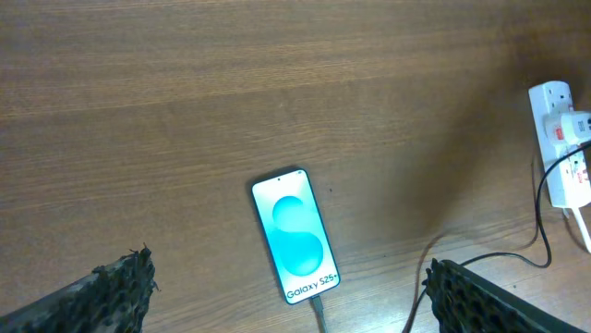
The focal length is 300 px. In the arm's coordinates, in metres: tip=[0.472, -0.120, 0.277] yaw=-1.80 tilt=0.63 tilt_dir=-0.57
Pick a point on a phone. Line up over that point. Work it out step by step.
Phone: at (286, 204)
Going straight down, the gripper lands at: (240, 223)
Gap right in the image ~ 0.056 m
Gap up in the image ~ 0.023 m
Image right, in the arm's axes = (cos(yaw), sin(yaw)) = (cos(-1.80), sin(-1.80)) = (-0.227, -0.974)
Image up, in the arm's axes = (-sin(yaw), cos(yaw)) = (0.974, -0.227)
Move = gap right * image right + gap up * image up = 0.056 * (-0.227, -0.974) + 0.023 * (0.974, -0.227) = (0.010, -0.060) m
New position = tip + move = (0.472, -0.120) + (0.010, -0.060) = (0.482, -0.180) m
Distance to move = sqrt(0.010**2 + (-0.060)**2) = 0.061 m
Lined up before moving (within 0.02 m)? 0.061 >= 0.02, so no
